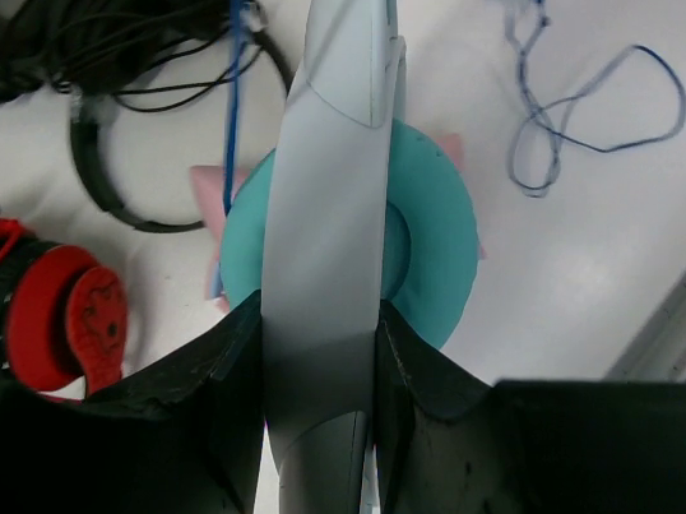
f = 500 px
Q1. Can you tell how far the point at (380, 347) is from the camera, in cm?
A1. It's roughly 10.7 cm from the lens.

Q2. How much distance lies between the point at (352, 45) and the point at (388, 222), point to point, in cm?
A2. It comes to 4.9 cm.

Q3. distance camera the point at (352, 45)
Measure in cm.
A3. Maybe 11.8 cm.

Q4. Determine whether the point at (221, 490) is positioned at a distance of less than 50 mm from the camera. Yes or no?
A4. no

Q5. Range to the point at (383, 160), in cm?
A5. Close to 12.0 cm.

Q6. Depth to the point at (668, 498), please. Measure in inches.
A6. It's 1.2 in away.

